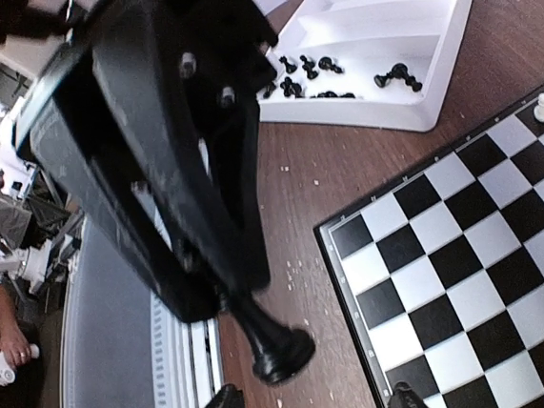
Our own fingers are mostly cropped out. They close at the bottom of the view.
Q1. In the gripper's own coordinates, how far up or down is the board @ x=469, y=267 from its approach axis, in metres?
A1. You'd move 0.021m down.

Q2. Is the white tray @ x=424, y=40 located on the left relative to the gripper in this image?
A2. No.

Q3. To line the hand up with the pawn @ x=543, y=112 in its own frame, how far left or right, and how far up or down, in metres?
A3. You'd move 0.186m right and 0.090m up.

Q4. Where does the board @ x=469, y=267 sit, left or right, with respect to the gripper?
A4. It's right for the board @ x=469, y=267.

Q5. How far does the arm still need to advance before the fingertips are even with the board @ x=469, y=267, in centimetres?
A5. Close to 11.4cm.

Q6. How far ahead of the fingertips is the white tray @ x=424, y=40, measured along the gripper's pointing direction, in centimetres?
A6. About 28.3cm.

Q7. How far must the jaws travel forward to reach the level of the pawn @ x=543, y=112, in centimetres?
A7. 16.1cm more.

